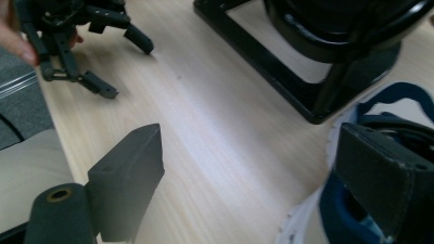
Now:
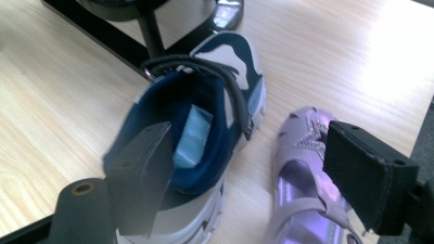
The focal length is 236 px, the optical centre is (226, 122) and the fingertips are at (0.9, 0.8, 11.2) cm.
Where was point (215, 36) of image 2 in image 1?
[391, 84]
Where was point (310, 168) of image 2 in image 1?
out of view
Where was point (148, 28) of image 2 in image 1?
[338, 73]
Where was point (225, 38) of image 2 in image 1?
[406, 90]
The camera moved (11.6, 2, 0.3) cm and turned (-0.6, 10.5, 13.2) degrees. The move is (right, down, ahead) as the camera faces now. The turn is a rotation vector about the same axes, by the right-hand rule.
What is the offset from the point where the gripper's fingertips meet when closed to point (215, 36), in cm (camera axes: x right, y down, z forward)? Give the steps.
In image 1: (391, 84)
Lens distortion: small
Without the rotation = (391, 84) rotated by (0.6, -10.5, -13.2) degrees = (322, 57)
Parallax in x = 322 - 215 = 107 px
Pixels from centre = 322 - 226 = 96 px
Depth = (focal length · move right - pixels from centre · move ahead) / parallax = (236 · 11.6 - 96 · 0.3) / 107 = (2737.6 - 28.8) / 107 = 2708.8 / 107 = 25.3 cm
Right of the camera = (x - centre x) · depth / focal length = (215 - 226) · 25.3 / 236 = -1.2 cm
Down from the camera = (y - centre y) · depth / focal length = (36 - 122) · 25.3 / 236 = -9.2 cm
Offset = (right, down, depth) - fingertips = (-1.2, -9.2, 25.3) - (0.9, 0.8, 11.2) = (-2.1, -10.0, 14.1) cm
Between the fingers? no
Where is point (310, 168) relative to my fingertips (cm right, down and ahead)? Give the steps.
In image 1: out of view, so can't triangulate
Estimated depth ≈ 16.8 cm
Right of the camera = (x - centre x) · depth / focal length = (310 - 226) · 16.8 / 236 = 6.0 cm
Down from the camera = (y - centre y) · depth / focal length = (168 - 122) · 16.8 / 236 = 3.3 cm
Offset = (right, down, depth) - fingertips = (6.0, 3.3, 16.8) - (0.9, 0.8, 11.2) = (5.1, 2.5, 5.6) cm
Between the fingers? no
